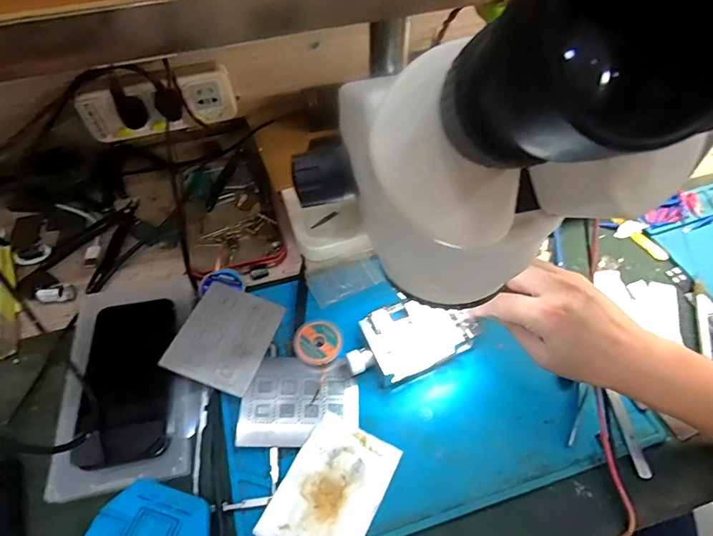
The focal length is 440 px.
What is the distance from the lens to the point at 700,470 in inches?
13.58

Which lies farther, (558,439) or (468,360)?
(468,360)

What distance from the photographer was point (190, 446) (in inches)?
14.24

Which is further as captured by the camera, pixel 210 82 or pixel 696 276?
pixel 210 82

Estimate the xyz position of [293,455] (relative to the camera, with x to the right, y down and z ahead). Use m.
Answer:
(-0.052, 0.153, 0.361)

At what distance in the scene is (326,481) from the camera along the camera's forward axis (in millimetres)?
348

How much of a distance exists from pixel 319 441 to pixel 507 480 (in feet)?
0.50

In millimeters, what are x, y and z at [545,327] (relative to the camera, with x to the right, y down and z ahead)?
(137, 44, 322)

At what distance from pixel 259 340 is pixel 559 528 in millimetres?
286

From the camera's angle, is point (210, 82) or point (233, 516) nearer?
point (233, 516)

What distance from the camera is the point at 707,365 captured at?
1.052 ft

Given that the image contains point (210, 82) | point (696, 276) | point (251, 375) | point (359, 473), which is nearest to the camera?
point (359, 473)

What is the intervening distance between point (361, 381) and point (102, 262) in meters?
0.31

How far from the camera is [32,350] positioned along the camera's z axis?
1.390 ft

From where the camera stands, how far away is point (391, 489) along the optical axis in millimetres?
348

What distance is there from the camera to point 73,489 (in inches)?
13.15

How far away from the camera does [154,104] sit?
0.55m

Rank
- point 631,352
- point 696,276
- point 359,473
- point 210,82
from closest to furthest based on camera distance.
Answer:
1. point 631,352
2. point 359,473
3. point 696,276
4. point 210,82

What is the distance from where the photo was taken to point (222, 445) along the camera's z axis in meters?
0.37

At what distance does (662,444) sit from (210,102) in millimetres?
604

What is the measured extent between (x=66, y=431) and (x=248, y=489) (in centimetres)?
15.2

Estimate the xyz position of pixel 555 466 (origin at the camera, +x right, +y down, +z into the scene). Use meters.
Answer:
(0.158, 0.158, 0.351)

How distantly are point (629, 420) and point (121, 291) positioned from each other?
18.91 inches
